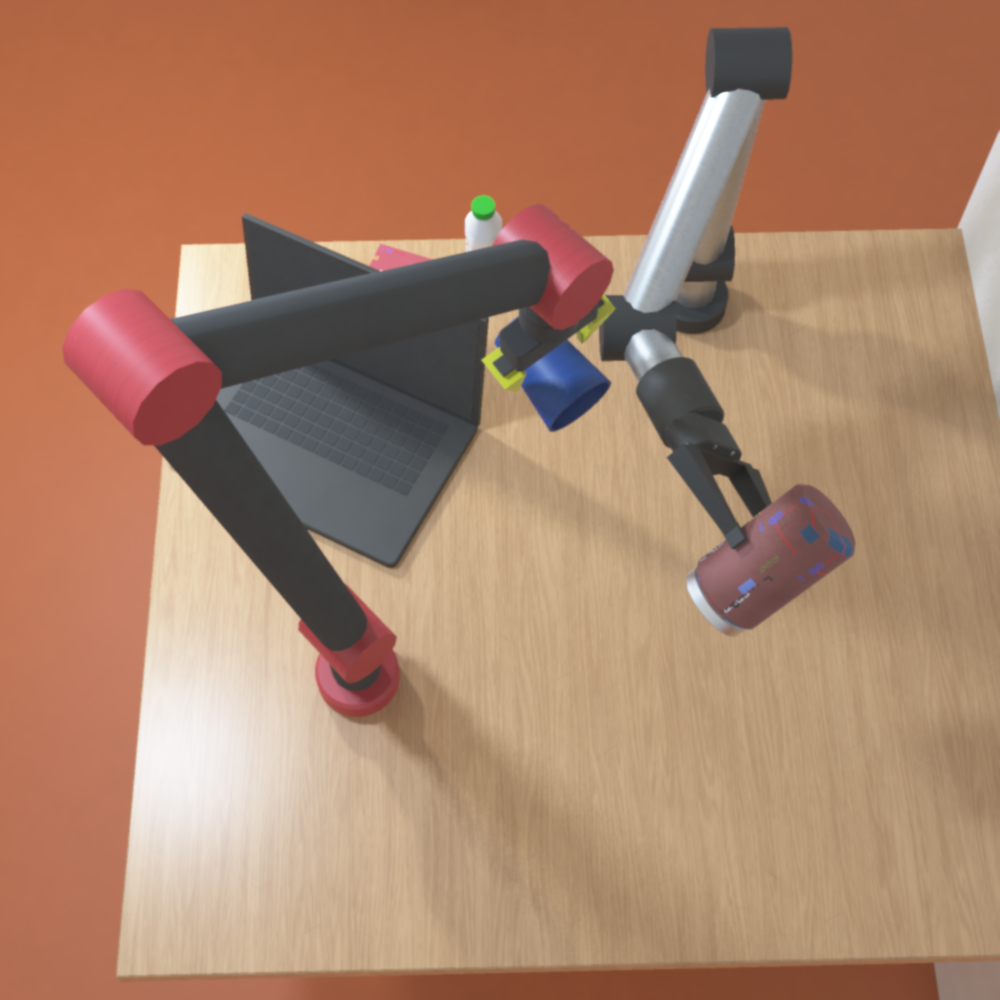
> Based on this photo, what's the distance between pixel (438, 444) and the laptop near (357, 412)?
0.4 ft
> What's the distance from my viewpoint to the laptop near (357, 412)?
6.3 ft
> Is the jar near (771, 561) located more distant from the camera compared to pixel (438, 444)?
No
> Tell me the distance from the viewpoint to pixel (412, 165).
9.7 ft
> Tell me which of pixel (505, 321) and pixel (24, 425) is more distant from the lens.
Pixel (24, 425)
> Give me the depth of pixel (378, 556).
6.0 ft
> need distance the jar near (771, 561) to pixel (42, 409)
5.5 ft
